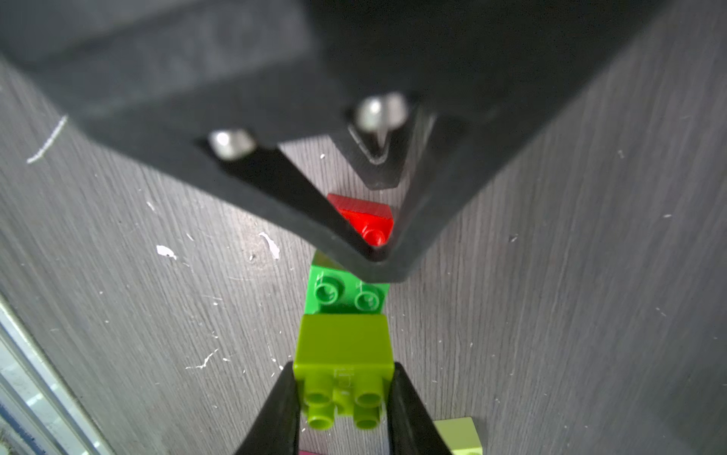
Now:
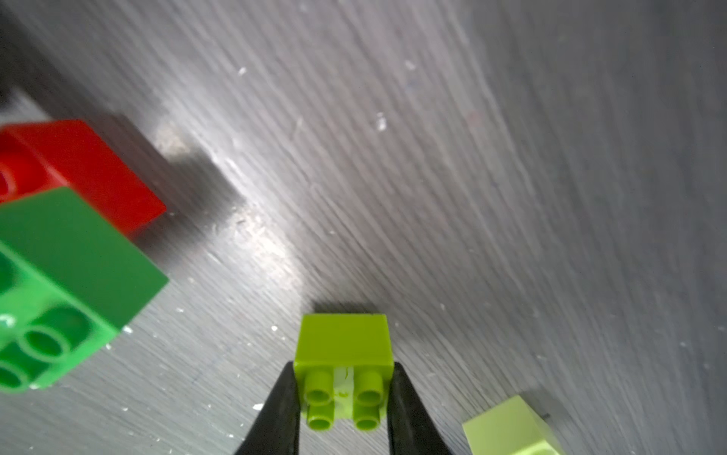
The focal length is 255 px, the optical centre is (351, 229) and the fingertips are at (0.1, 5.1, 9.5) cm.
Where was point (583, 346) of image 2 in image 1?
[521, 404]
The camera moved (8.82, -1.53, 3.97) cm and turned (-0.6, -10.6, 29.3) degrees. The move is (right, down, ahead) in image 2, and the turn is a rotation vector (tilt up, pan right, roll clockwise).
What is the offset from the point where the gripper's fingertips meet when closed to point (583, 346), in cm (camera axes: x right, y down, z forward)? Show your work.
In image 1: (521, 404)
Lens distortion: small, but non-square pixels can throw off triangulation
Estimated depth ≈ 10.9 cm
Right of the camera ≈ 10.0 cm
Down from the camera ≈ 4.7 cm
Offset = (right, down, depth) - fingertips = (10.0, 4.7, 10.9) - (0.1, 5.1, 9.5) = (9.9, -0.4, 1.4) cm
Is that point where the fingertips would close? no
